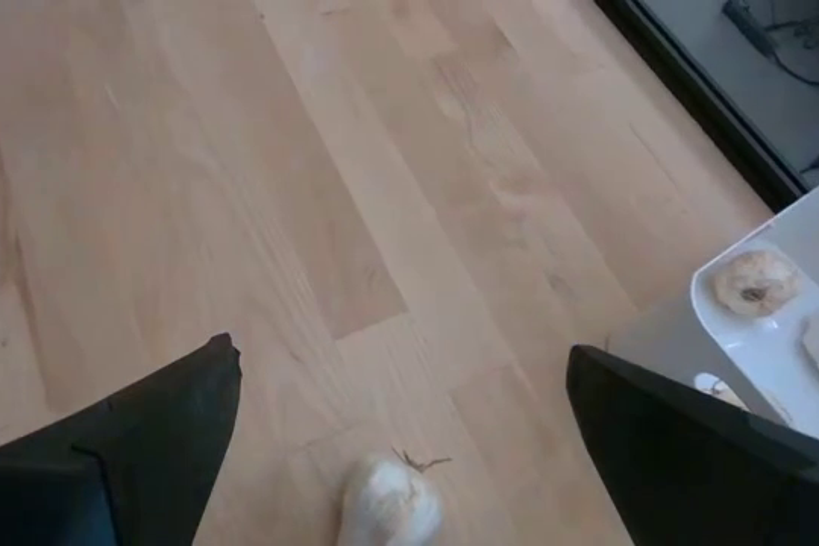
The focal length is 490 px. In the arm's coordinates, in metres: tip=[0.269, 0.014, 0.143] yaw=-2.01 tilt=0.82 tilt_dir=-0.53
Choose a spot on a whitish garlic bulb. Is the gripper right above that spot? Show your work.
Whitish garlic bulb: pixel (759, 281)
Going straight down, the gripper lands at: (359, 450)
Gap right in the picture ≈ 0.232 m
Gap up in the picture ≈ 0.091 m
Picture right, in the arm's axes = (cos(yaw), sin(yaw)) = (cos(-2.01), sin(-2.01)) = (-0.425, -0.905)
Picture up, in the arm's axes = (-sin(yaw), cos(yaw)) = (0.905, -0.425)
Move = gap right · picture right + gap up · picture up = 0.232 · (-0.425, -0.905) + 0.091 · (0.905, -0.425) = (-0.016, -0.249) m
Target = tip + move = (0.269, 0.014) + (-0.016, -0.249) = (0.253, -0.235) m
Distance to move = √((-0.016)² + (-0.249)²) = 0.250 m
Lined up (within 0.02 m)? 0.250 ≥ 0.02, so no
